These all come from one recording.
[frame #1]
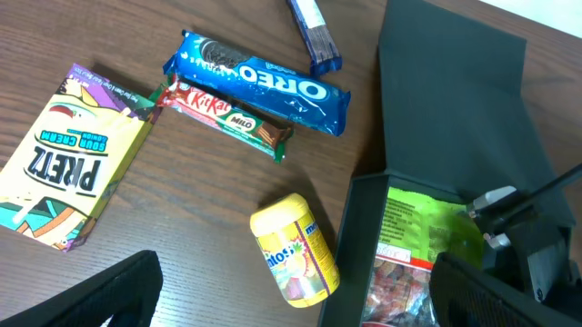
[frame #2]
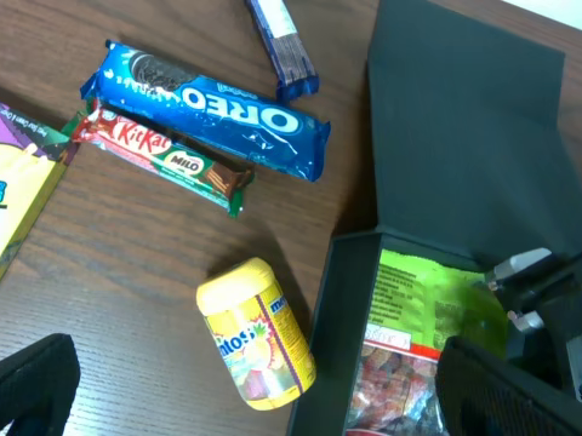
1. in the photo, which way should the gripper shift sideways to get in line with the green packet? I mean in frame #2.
right
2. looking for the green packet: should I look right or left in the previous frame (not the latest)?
right
